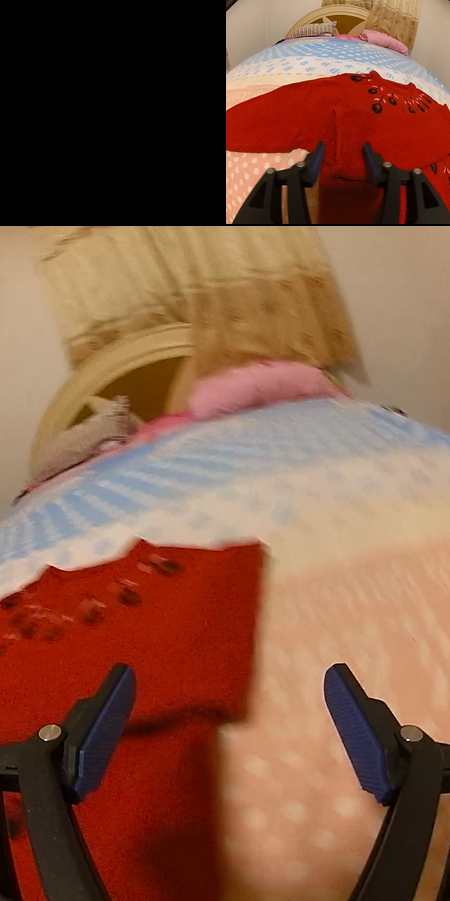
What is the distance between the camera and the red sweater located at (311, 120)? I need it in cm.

15cm.

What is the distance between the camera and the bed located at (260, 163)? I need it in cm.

10cm.

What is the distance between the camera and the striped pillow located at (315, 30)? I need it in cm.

103cm.

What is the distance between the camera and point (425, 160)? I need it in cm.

11cm.

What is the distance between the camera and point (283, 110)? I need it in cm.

16cm.

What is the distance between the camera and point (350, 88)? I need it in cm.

22cm.

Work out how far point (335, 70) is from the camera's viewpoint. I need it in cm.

28cm.

